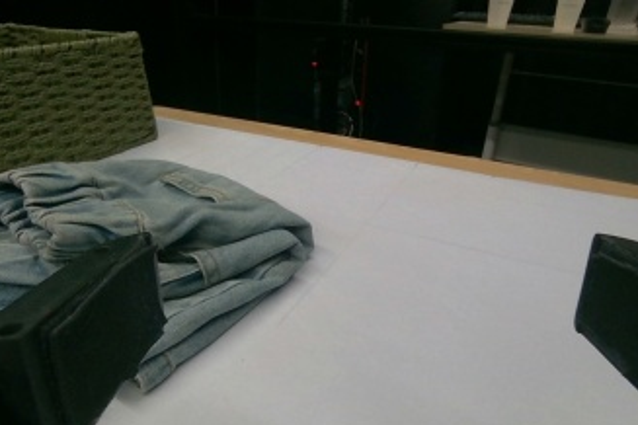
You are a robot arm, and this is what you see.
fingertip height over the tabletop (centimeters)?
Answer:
About 11.0 cm
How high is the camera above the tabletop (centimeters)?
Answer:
About 17.3 cm
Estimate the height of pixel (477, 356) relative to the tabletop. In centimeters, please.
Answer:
About 0.0 cm
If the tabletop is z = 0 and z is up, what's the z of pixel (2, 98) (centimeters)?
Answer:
About 8.1 cm
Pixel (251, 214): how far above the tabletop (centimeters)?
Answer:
About 4.3 cm
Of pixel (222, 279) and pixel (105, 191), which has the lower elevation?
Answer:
Pixel (222, 279)
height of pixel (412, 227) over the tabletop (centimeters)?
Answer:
About 0.0 cm
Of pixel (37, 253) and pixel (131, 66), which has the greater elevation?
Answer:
Pixel (131, 66)
